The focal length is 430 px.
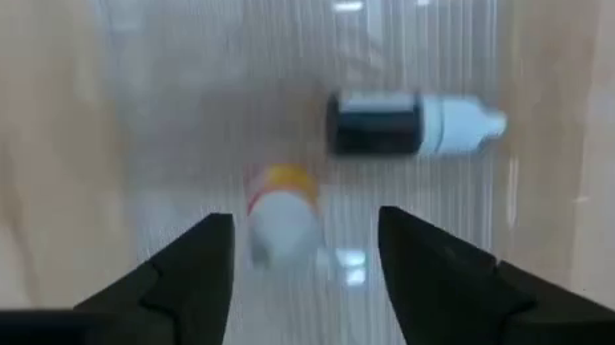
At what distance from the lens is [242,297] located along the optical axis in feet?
0.491

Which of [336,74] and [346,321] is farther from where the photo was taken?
[346,321]

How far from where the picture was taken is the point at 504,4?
128 millimetres

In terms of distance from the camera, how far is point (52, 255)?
14.1 centimetres

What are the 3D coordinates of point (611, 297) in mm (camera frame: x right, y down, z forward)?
(103, 42, 159)

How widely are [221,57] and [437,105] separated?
65 millimetres

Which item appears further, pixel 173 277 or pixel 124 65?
pixel 124 65

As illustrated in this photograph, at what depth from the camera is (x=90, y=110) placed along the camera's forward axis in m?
0.128

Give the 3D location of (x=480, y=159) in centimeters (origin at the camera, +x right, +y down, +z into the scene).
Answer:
(5.4, -0.4, 14.1)

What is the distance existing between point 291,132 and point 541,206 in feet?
0.277

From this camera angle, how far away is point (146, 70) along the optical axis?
0.413 feet

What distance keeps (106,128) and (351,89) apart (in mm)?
77

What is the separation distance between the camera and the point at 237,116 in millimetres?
131

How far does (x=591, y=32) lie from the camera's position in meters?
0.132

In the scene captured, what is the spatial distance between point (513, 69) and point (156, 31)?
0.108 meters

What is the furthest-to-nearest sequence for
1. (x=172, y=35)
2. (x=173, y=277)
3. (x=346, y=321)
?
1. (x=346, y=321)
2. (x=172, y=35)
3. (x=173, y=277)

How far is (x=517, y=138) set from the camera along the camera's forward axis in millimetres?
140

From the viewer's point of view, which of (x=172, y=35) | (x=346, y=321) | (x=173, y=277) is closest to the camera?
(x=173, y=277)

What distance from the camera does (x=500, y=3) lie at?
0.128m

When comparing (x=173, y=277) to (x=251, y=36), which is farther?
(x=251, y=36)

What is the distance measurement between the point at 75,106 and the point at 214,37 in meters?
0.049

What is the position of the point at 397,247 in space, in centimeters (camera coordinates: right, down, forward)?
(1.9, 1.6, 9.6)

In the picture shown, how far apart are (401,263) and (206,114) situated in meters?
0.073
